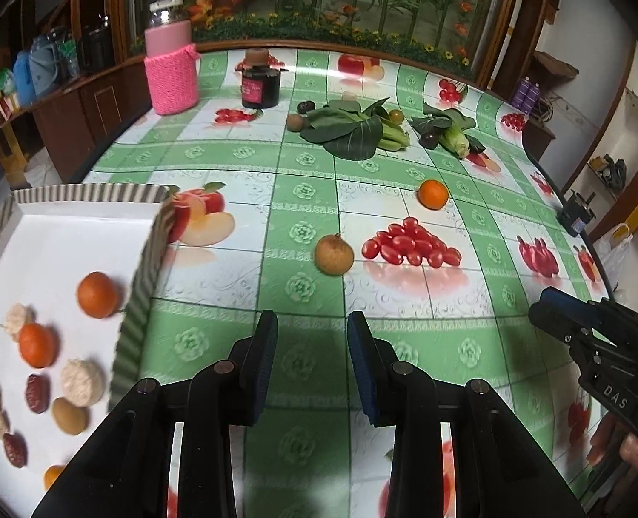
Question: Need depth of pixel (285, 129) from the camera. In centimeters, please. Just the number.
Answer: 29.9

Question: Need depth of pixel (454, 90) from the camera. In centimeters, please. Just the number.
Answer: 40.5

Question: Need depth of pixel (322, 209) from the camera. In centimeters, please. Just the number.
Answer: 22.2

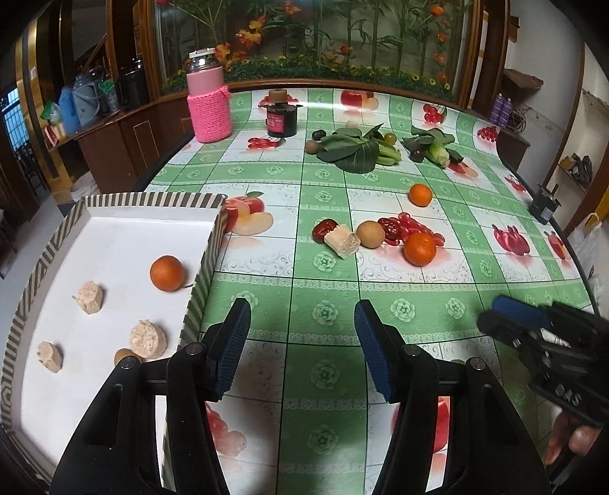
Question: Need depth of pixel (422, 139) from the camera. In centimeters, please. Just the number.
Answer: 35.2

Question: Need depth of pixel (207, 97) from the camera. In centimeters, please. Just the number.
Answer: 32.1

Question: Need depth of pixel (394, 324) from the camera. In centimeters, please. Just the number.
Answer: 17.5

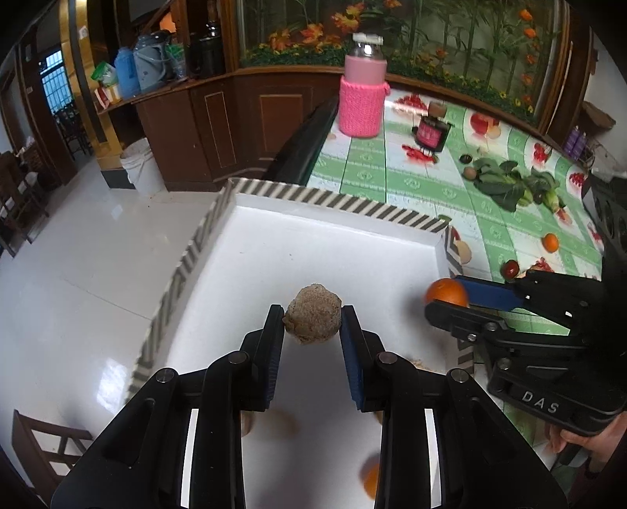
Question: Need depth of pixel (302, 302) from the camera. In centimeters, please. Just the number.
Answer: 11.5

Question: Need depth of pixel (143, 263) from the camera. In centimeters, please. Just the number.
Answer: 110.2

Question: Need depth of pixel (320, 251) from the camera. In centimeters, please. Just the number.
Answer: 21.8

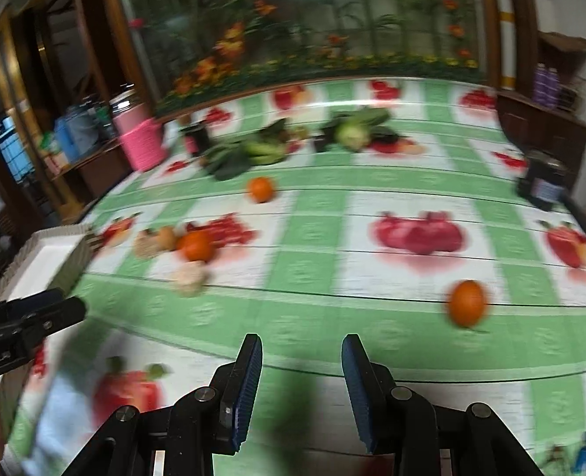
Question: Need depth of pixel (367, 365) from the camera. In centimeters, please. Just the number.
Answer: 8.7

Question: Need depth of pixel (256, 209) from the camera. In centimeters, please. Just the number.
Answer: 29.3

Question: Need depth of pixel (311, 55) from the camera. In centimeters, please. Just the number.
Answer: 107.2

